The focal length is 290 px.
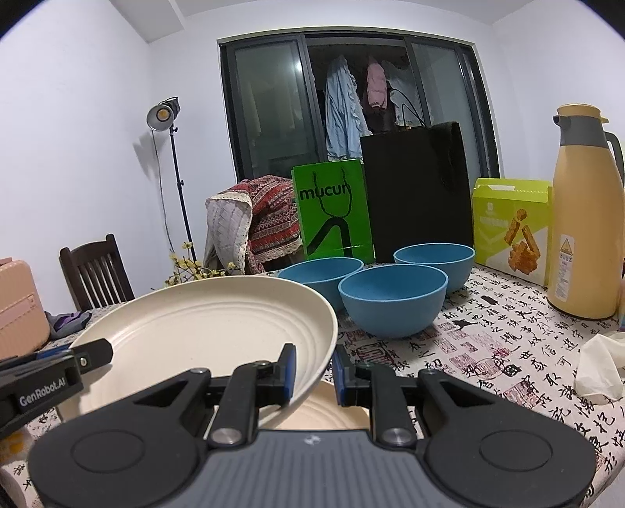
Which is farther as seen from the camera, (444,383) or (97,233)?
(97,233)

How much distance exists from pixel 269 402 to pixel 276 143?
7.606 ft

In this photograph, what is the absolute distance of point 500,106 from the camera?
79.82 inches

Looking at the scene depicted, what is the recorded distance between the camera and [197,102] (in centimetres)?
175.5

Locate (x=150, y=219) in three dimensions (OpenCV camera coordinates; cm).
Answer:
(-112.0, -43.1, 175.1)

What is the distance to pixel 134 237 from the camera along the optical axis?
1.504 metres

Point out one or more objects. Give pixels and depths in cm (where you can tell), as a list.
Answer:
- green bag (332, 211): 71.5 cm
- green carton (508, 231): 49.3 cm
- black bag (418, 192): 64.4 cm
- yellow thermos jug (582, 219)
- crumpled tissue (602, 367)

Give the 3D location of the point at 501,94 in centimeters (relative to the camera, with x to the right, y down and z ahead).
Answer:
(187.2, -187.2, 198.1)

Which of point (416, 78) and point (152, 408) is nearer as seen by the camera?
point (152, 408)

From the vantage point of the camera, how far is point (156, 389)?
0.074 metres

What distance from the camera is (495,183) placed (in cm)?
51.1

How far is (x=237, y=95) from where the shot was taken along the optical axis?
74.27 inches

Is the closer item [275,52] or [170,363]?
[170,363]

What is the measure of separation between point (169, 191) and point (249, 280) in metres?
1.927

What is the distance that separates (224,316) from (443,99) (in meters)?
2.853

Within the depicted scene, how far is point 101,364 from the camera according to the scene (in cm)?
15.0

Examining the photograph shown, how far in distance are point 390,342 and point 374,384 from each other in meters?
0.309

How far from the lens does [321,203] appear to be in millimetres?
706
